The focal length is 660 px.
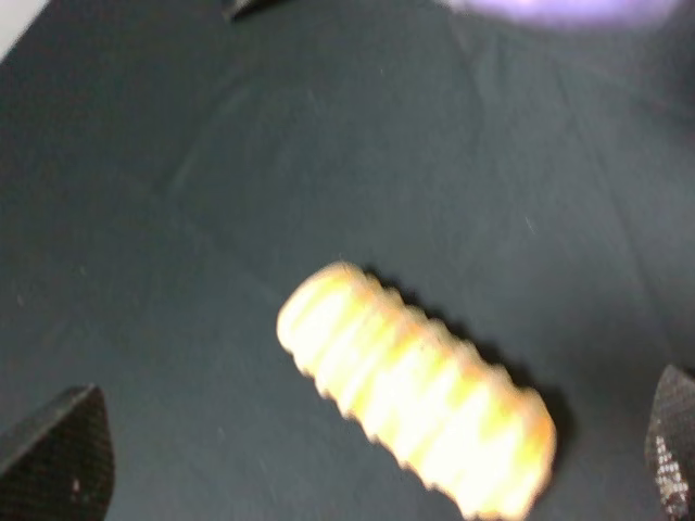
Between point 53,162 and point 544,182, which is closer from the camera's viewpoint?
point 544,182

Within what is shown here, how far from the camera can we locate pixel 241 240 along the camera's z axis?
0.394 meters

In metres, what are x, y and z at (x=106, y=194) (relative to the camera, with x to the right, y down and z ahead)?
(-0.153, -0.040, 0.426)

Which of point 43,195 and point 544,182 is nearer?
point 544,182

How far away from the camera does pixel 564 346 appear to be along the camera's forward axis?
0.334m

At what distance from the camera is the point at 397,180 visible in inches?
15.02

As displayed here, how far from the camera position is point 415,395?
30.3 centimetres

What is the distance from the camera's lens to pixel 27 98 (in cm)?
46.4

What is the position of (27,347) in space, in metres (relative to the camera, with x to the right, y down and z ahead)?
(-0.194, 0.055, 0.407)

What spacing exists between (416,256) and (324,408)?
9.7 cm

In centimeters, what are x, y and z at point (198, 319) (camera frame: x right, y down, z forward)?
(-8.7, 3.7, 38.6)

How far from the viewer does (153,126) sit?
43.3 centimetres

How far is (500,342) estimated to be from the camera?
342 millimetres

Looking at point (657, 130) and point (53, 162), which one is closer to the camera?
point (657, 130)

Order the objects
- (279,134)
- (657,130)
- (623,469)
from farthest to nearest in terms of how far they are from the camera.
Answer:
(279,134) → (657,130) → (623,469)

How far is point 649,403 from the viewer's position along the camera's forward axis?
31.8 centimetres

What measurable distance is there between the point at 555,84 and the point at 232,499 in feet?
0.945

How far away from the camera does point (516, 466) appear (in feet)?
0.945

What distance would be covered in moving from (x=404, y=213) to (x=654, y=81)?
5.95 inches

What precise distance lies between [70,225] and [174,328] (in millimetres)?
105

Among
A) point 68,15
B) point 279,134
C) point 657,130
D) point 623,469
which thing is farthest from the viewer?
point 68,15

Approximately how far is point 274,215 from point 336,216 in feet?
0.126

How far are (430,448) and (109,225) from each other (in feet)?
0.808
